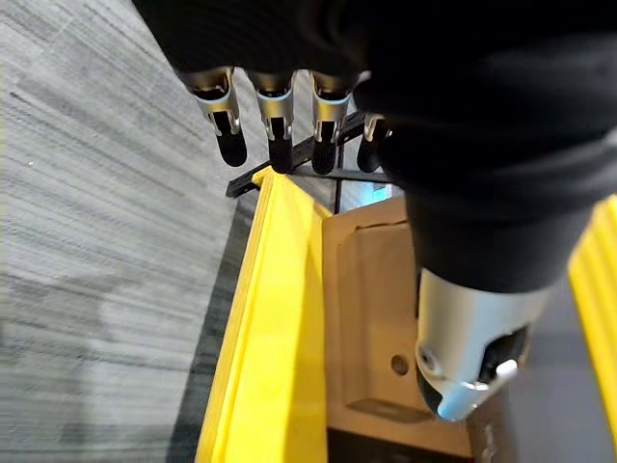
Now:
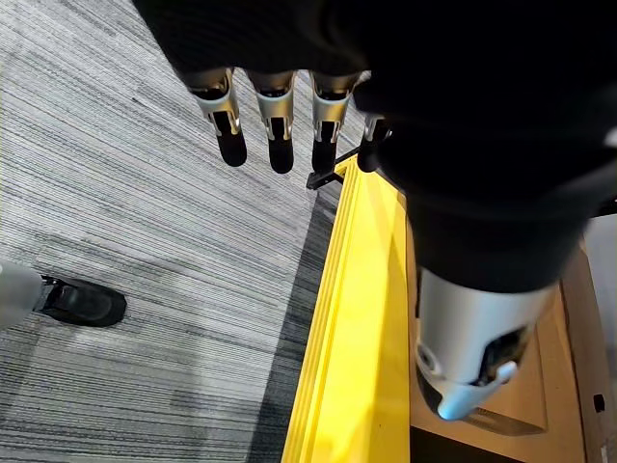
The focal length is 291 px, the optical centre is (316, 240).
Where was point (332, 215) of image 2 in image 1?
[250, 224]
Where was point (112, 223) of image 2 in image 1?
out of view
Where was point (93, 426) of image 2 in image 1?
out of view
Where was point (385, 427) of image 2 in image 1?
[301, 431]
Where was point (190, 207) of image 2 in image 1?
[83, 217]
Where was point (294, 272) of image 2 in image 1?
[212, 283]
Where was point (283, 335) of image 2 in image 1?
[200, 350]
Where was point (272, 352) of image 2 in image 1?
[186, 370]
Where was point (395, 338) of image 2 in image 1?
[312, 341]
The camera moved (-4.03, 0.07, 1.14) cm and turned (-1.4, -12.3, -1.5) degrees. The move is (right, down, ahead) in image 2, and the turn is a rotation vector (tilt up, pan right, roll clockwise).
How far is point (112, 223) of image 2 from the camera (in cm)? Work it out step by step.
In image 1: out of view, so can't triangulate
Depth ~ 51.1 cm
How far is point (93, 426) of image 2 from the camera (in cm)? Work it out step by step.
In image 1: out of view, so can't triangulate
Depth ~ 44.4 cm
